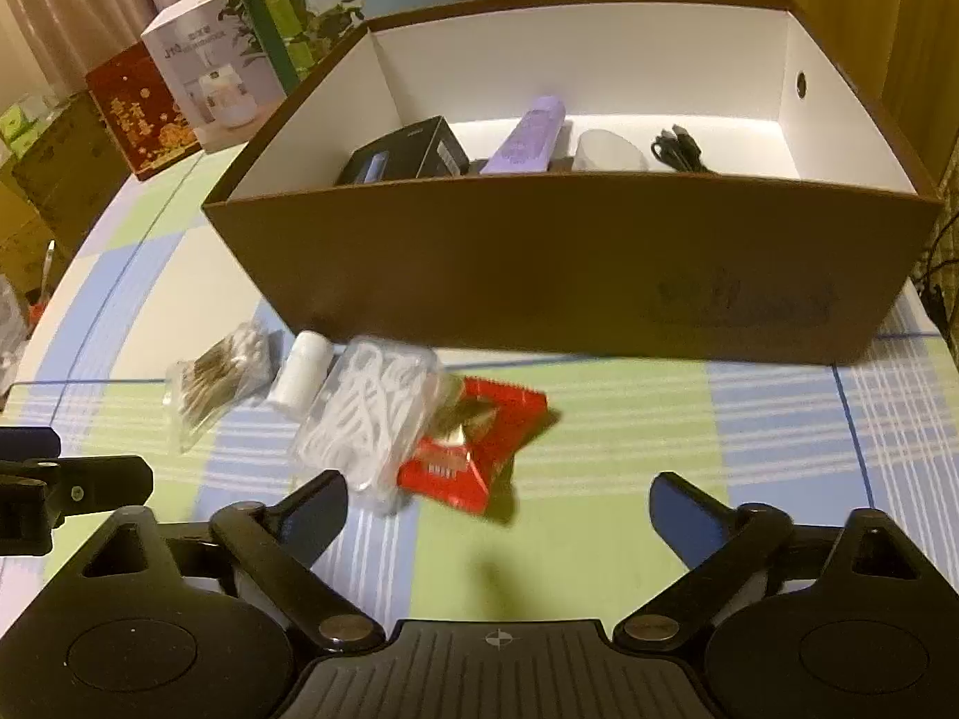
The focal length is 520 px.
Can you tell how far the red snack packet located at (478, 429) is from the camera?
About 235 millimeters
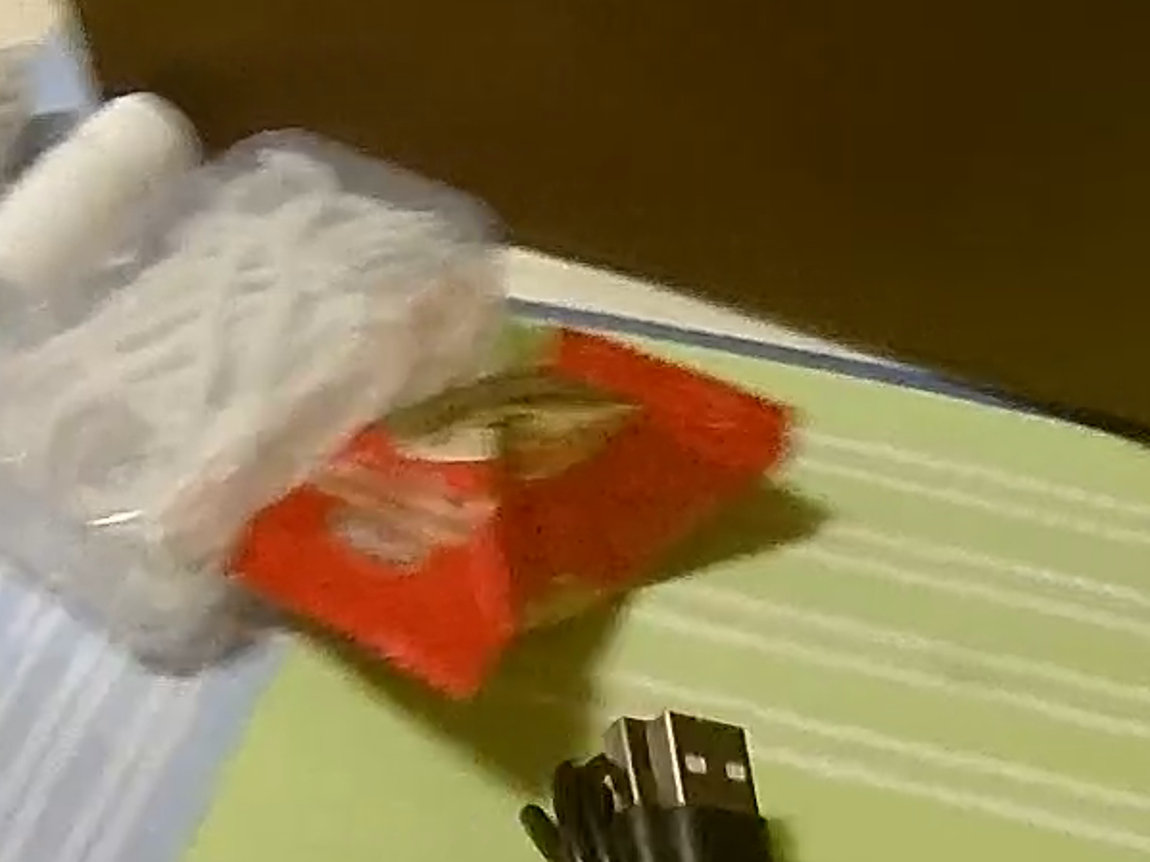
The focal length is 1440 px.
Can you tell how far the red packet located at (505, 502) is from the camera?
About 183 millimeters
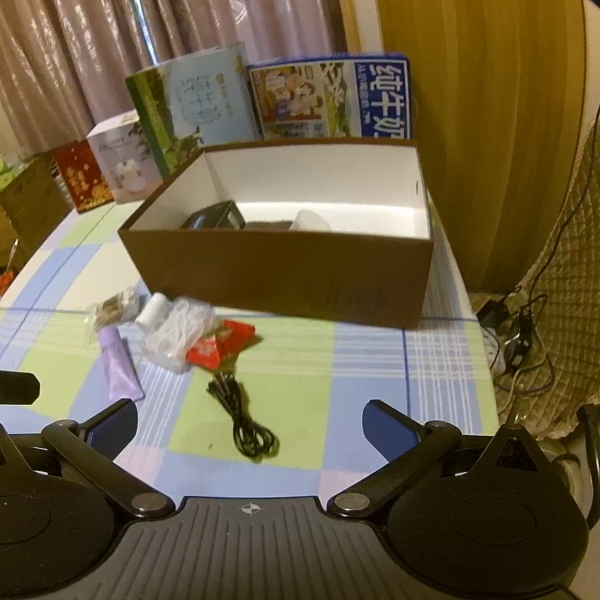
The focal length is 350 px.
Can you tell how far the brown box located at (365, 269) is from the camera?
About 303 millimeters
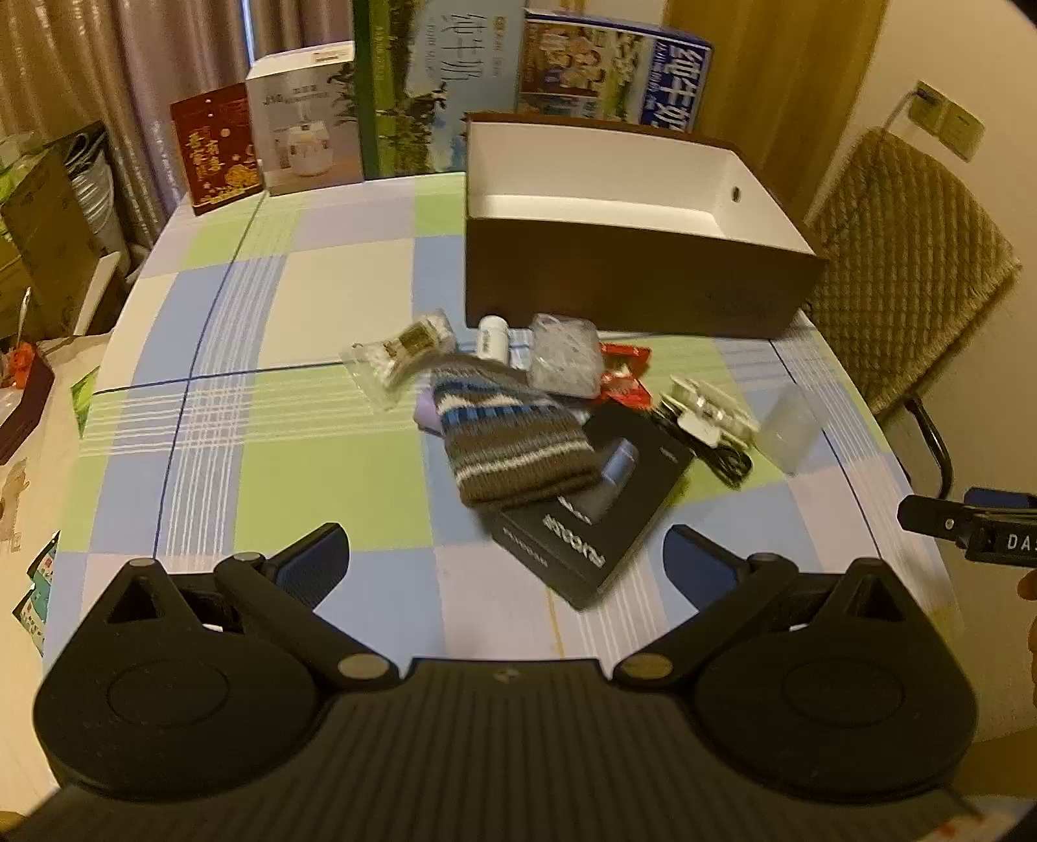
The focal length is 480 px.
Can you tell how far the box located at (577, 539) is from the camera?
About 274 millimeters
